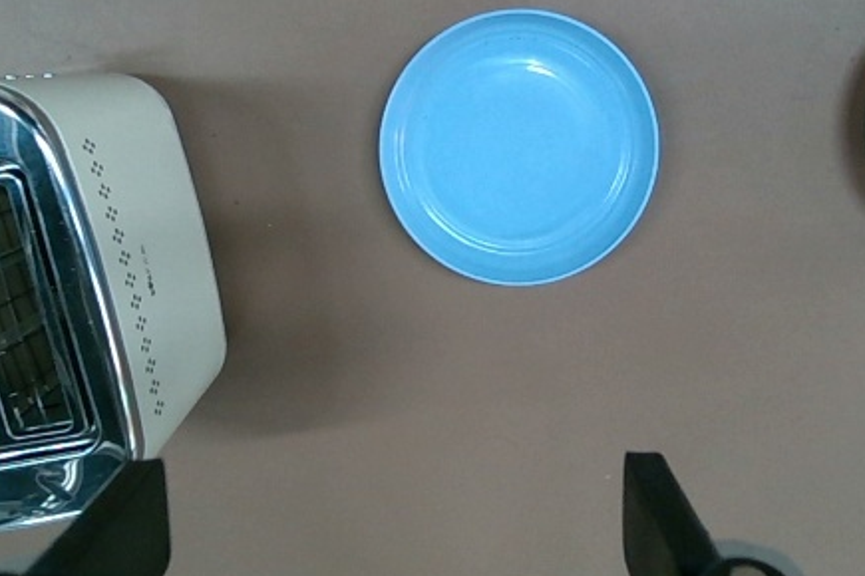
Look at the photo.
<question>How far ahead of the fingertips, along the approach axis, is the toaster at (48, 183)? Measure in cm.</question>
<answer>roughly 23.8 cm</answer>
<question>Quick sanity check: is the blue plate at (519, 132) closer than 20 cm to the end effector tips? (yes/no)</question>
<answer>no</answer>
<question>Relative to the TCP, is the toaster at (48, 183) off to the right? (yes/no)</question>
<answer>no</answer>
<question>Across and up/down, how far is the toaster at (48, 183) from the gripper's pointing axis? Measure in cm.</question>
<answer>left 19.8 cm and up 4.0 cm</answer>
